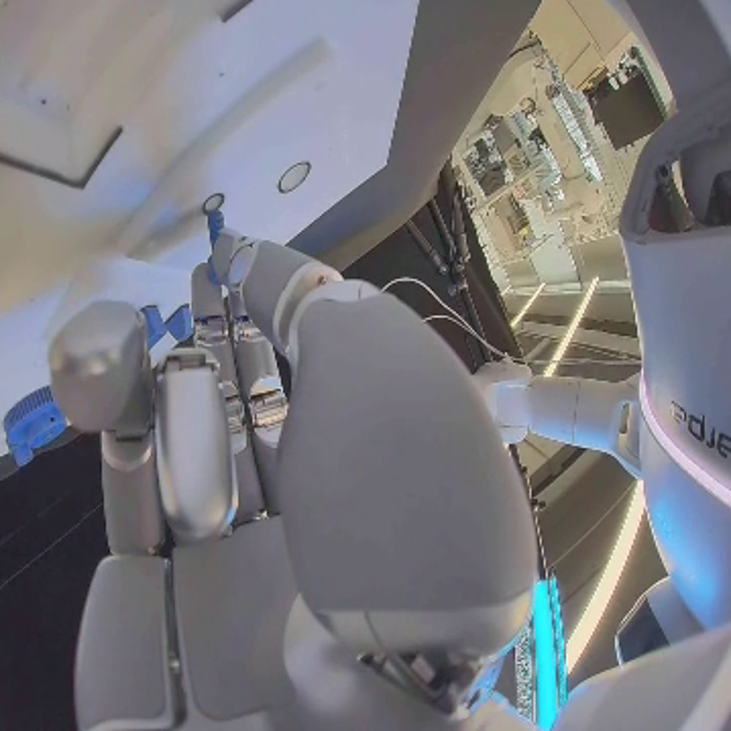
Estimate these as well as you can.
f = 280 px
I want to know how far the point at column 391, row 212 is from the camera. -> Roughly 16.8 in from the viewpoint.
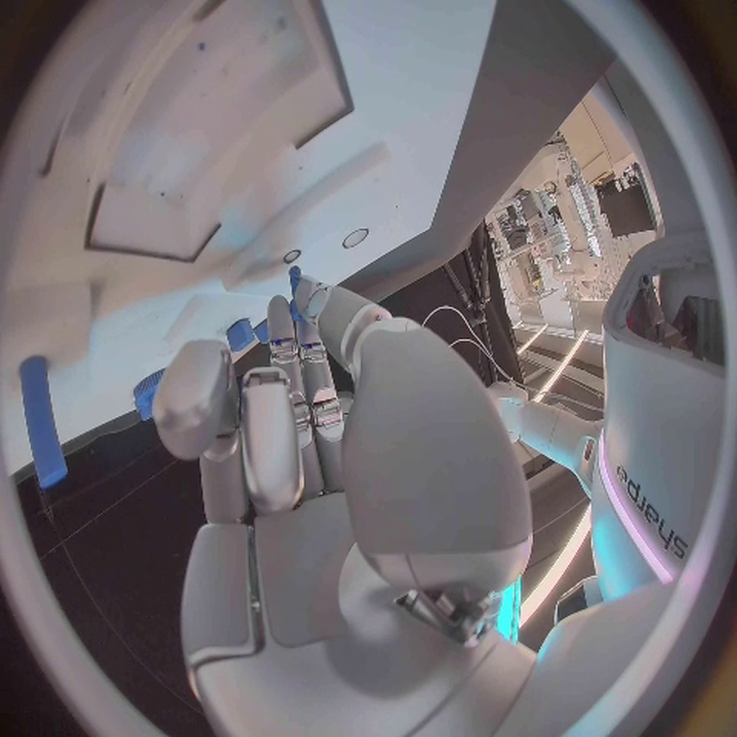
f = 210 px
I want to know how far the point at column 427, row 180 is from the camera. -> Roughly 4.7 in from the viewpoint.
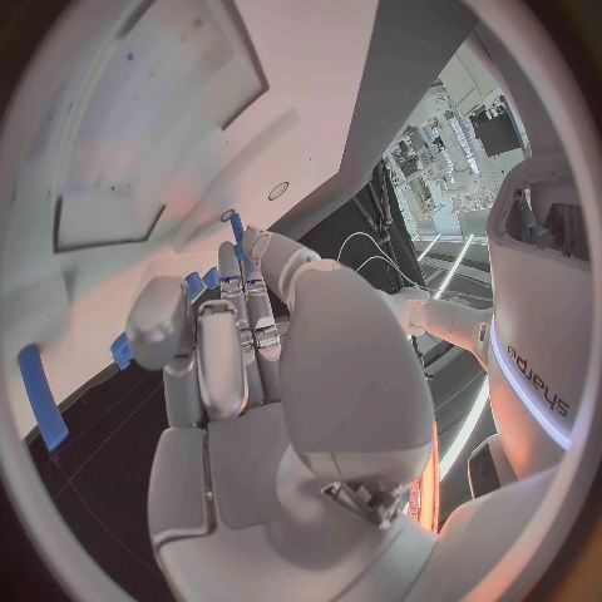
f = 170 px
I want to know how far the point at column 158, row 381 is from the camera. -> Roughly 22.8 in from the viewpoint.
